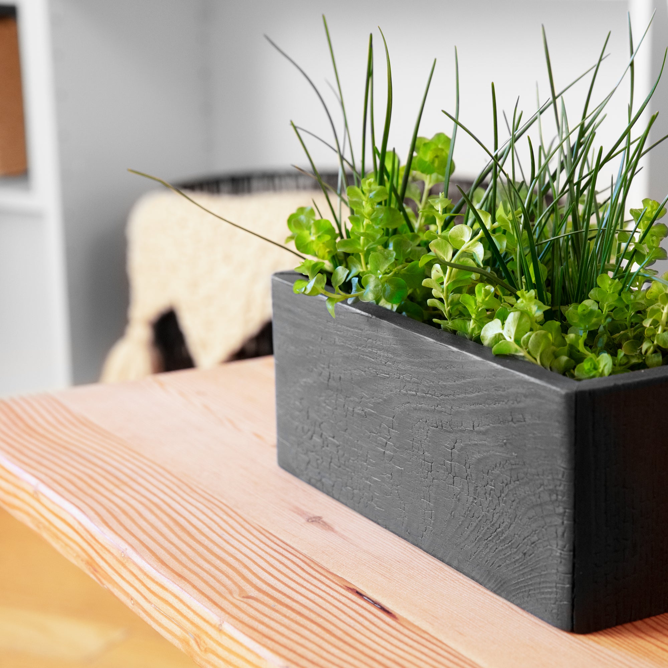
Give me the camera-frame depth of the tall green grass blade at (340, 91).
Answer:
93 cm.
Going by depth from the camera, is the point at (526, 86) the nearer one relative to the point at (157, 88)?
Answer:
Yes.
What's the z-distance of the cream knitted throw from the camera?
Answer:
190 cm.
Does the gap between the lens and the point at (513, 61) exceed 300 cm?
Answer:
No.
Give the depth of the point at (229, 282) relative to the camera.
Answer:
188 cm.
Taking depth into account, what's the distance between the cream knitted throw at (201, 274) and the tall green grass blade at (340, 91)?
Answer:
100 cm.
